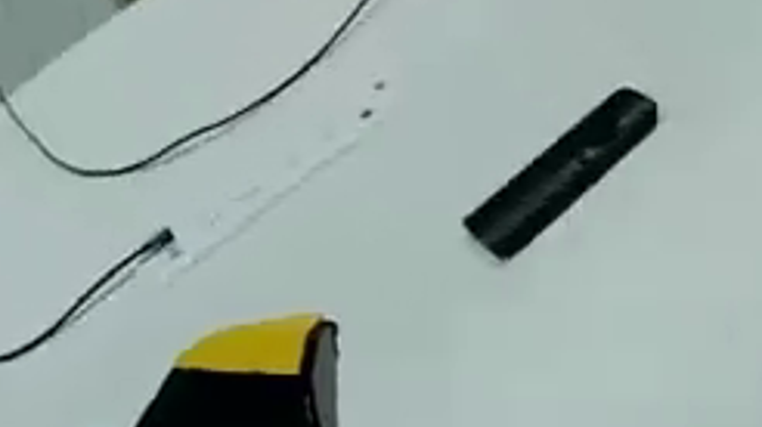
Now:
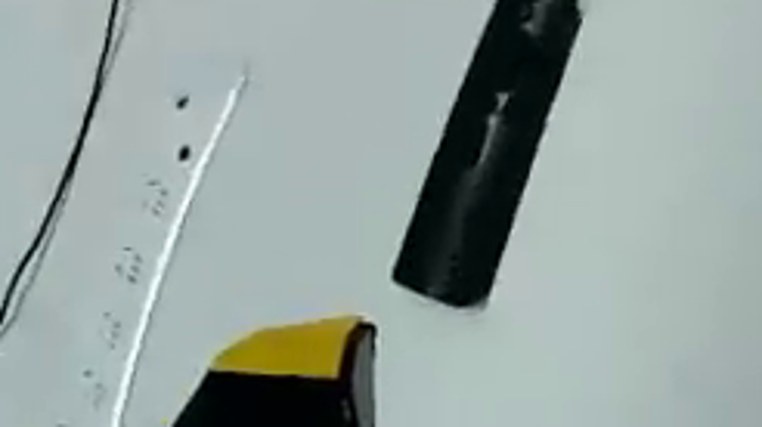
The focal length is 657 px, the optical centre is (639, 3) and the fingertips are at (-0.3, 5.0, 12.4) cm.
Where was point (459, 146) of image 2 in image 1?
[545, 169]
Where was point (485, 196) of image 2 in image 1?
[549, 203]
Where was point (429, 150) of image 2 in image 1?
[524, 163]
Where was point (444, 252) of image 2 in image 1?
[505, 222]
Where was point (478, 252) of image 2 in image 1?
[527, 229]
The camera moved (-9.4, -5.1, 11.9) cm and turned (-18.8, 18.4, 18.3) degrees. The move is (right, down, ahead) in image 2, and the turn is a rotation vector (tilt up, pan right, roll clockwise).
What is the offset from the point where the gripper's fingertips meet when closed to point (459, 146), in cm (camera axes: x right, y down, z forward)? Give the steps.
Same point in image 1: (545, 169)
Lens distortion: small
Without the rotation = (545, 169) rotated by (18.8, -18.4, -18.3) degrees = (349, 14)
Disparity in y = 14 - 146 = -132 px
Pixels from centre = 14 - 3 = 11 px
Depth = (focal length × move down - pixels from centre × move ahead) / disparity = (657 × (-5.1) - 11 × 11.9) / (-132) = (-3350.7 - 130.9) / (-132) = -3481.6 / (-132) = 26.4 cm
Right of the camera ≈ -7.5 cm
Down from the camera ≈ 6.0 cm
Offset = (right, down, depth) - fingertips = (-7.5, 6.0, 26.4) - (-0.3, 5.0, 12.4) = (-7.2, 1.0, 14.0) cm
Would the fingertips close on that exact spot? no
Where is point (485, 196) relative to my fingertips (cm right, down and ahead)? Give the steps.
Same point in image 1: (549, 203)
Lens distortion: small
Without the rotation = (549, 203) rotated by (18.8, -18.4, -18.3) degrees = (367, 44)
Disparity in y = 44 - 196 = -152 px
Pixels from centre = 44 - 3 = 41 px
Depth = (focal length × move down - pixels from centre × move ahead) / disparity = (657 × (-5.1) - 41 × 11.9) / (-152) = (-3350.7 - 487.9) / (-152) = -3838.6 / (-152) = 25.3 cm
Right of the camera ≈ -6.3 cm
Down from the camera ≈ 7.8 cm
Offset = (right, down, depth) - fingertips = (-6.3, 7.8, 25.3) - (-0.3, 5.0, 12.4) = (-6.0, 2.8, 12.9) cm
Would the fingertips close on that exact spot? no
